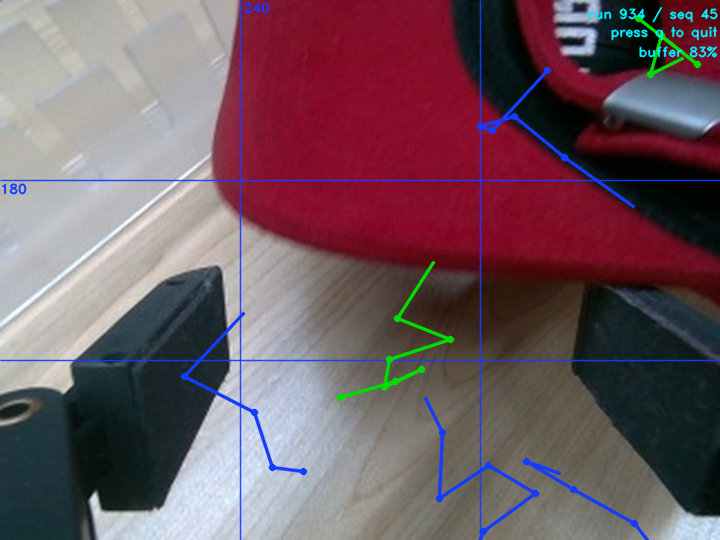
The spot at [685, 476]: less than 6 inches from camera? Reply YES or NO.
YES
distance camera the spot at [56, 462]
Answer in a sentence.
I'd say 2.1 inches.
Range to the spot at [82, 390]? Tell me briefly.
Roughly 2.5 inches.
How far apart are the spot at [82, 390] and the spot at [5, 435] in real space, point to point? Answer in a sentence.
I get 0.4 inches.
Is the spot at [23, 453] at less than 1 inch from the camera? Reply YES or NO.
NO
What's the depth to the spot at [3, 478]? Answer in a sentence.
It's roughly 2.0 inches from the lens.
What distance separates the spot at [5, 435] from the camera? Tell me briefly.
Roughly 2.2 inches from the viewpoint.
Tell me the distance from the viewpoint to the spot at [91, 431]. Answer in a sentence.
It's about 2.5 inches away.
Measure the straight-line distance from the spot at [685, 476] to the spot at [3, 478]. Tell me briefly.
3.5 inches or so.
